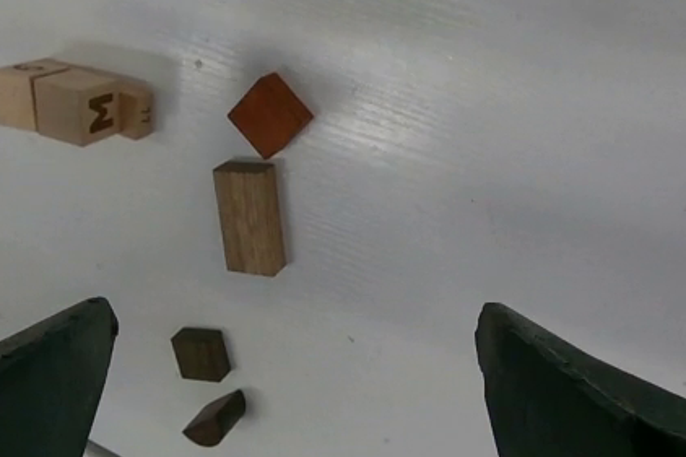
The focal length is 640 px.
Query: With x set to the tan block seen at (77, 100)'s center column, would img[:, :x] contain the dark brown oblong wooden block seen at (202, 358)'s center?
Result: no
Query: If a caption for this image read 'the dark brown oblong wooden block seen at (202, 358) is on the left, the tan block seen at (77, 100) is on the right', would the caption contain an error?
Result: yes
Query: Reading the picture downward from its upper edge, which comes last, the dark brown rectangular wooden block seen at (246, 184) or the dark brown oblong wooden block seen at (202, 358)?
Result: the dark brown oblong wooden block
